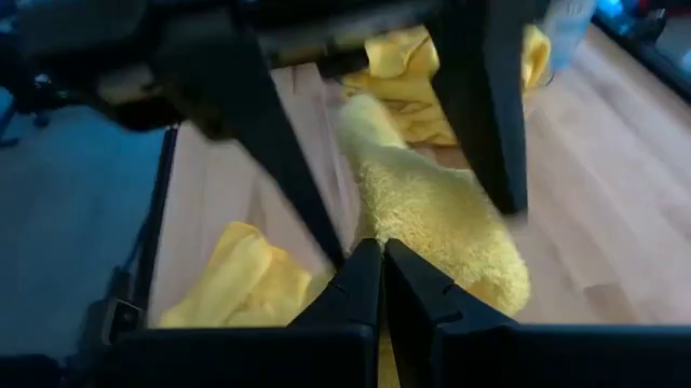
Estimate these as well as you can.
<question>Give me the depth of the spot at pixel 120,322. Give it in millimetres.</question>
<answer>333 mm</answer>
<question>What's the distance between the spot at pixel 477,180 and the spot at pixel 205,184 in millimetres?</question>
<answer>427 mm</answer>
<question>Give me the direct distance from the spot at pixel 484,275 to the spot at pixel 490,82. Give it in millimetres.</question>
<answer>63 mm</answer>
<question>is the camera less than 80 mm away from the spot at pixel 450,59
(Y/N)</question>
<answer>N</answer>
<question>Between the spot at pixel 450,59 and the spot at pixel 120,322, how far is it in millimetres?</question>
<answer>372 mm</answer>
<question>Along the viewing direction, how far away is the spot at pixel 477,180 in millimetres?</question>
<answer>128 mm</answer>
<question>Which would the camera see as farther away: the spot at pixel 205,184 or the spot at pixel 490,82?</question>
<answer>the spot at pixel 205,184</answer>
<question>How far away does the spot at pixel 216,30 sit from the point where this was shot in millimetres?</question>
<answer>93 mm</answer>
